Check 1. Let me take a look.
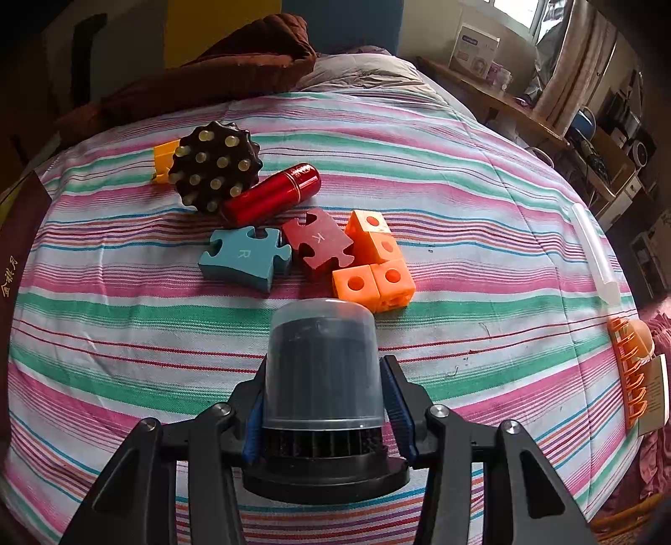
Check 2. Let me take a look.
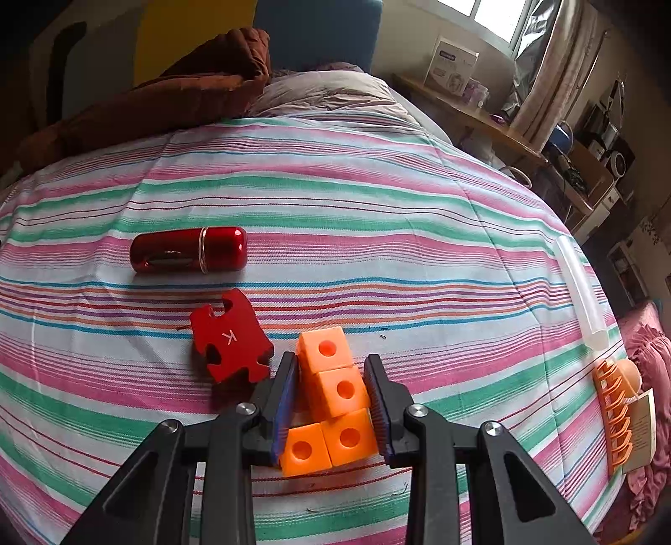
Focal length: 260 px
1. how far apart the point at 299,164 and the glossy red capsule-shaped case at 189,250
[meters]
0.140 m
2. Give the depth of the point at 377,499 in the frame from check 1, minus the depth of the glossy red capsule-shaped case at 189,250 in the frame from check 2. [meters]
-0.032 m
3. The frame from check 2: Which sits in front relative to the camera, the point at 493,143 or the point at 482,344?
the point at 482,344
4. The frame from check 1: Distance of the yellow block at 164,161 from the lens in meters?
0.162 m
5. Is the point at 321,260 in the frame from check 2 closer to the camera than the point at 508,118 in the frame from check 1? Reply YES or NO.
YES
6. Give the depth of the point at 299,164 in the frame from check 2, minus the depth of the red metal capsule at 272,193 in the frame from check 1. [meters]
0.064 m
